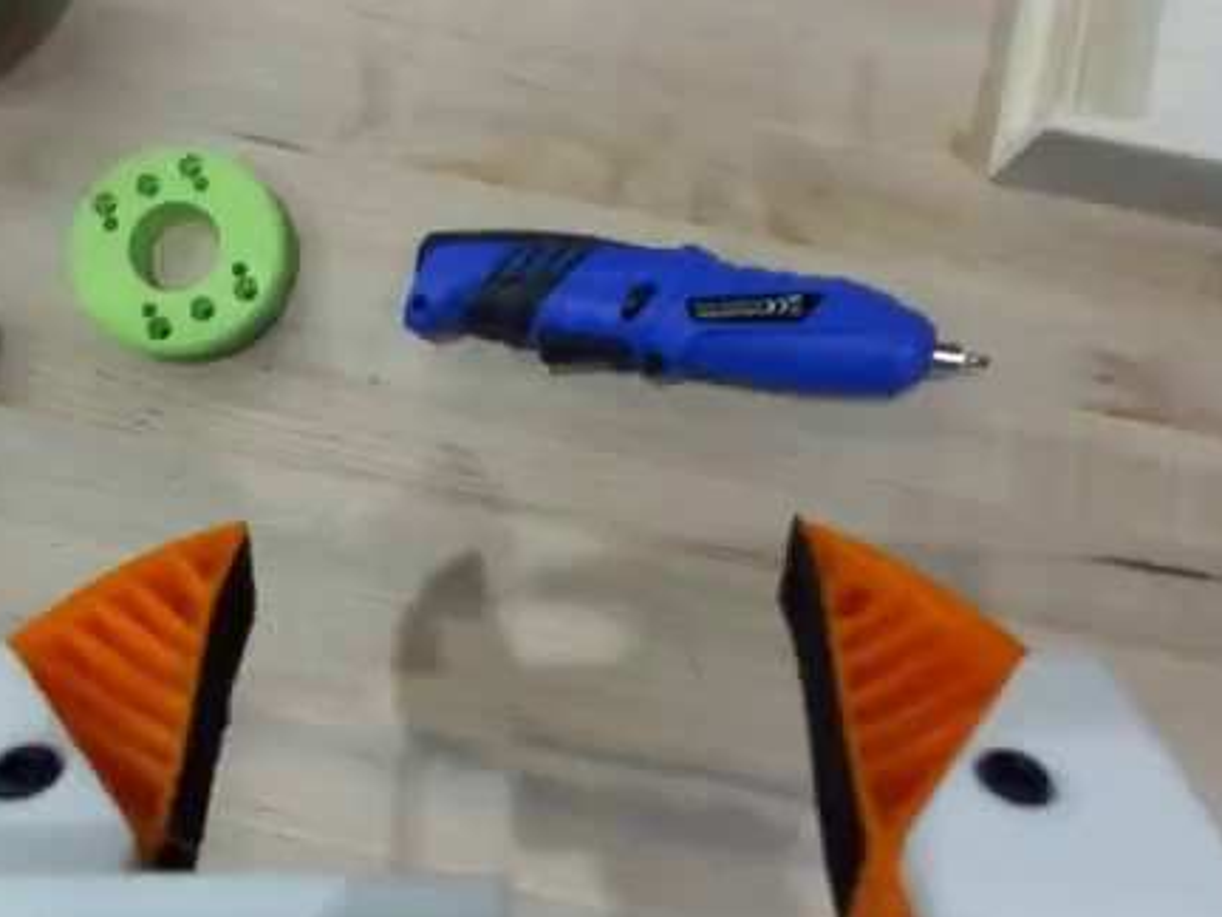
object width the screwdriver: 5.0cm
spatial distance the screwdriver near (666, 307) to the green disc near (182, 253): 20.5cm
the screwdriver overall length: 20.6cm
